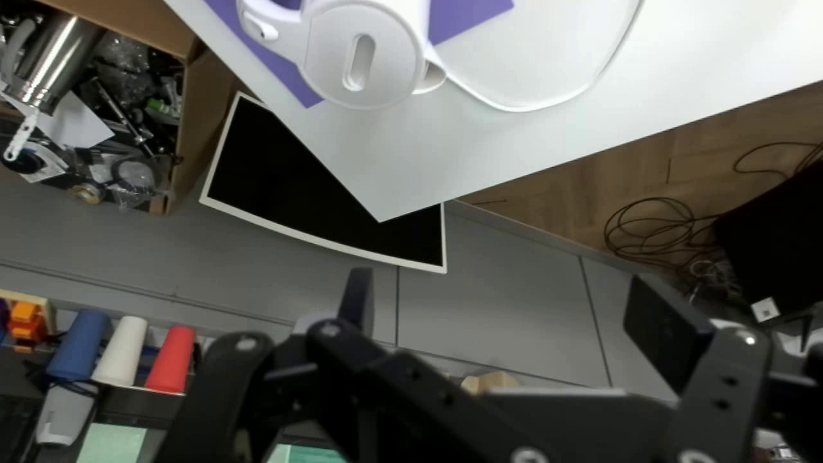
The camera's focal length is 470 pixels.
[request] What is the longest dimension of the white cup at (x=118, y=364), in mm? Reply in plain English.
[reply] About 159mm, I think.
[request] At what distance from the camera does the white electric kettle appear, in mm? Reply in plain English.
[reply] Roughly 428mm from the viewpoint.
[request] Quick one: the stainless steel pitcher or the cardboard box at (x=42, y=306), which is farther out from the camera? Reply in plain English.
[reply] It's the cardboard box.
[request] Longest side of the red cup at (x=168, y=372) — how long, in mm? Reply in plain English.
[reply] About 159mm, I think.
